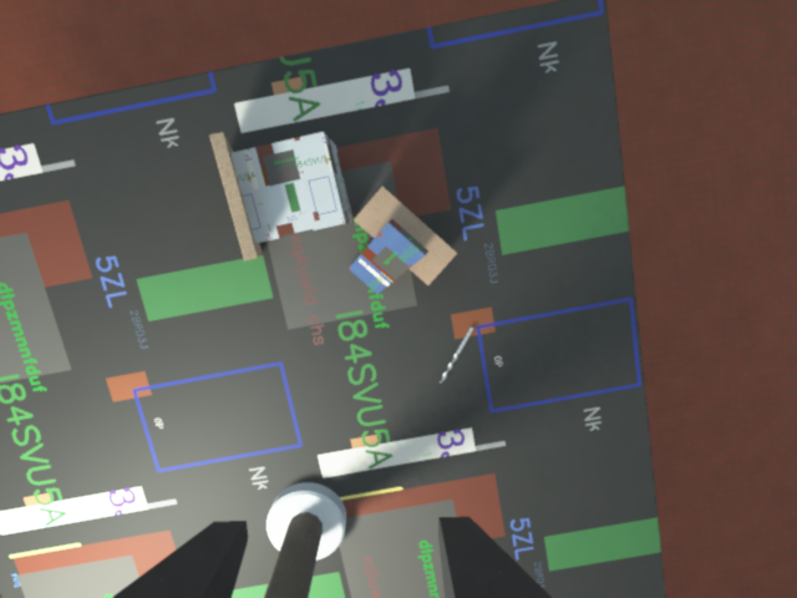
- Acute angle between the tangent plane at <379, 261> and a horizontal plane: 56°
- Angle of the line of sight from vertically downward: 10°
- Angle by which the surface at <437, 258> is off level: 0°
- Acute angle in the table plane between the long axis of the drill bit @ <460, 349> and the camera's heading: 30°
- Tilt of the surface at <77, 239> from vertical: 90°
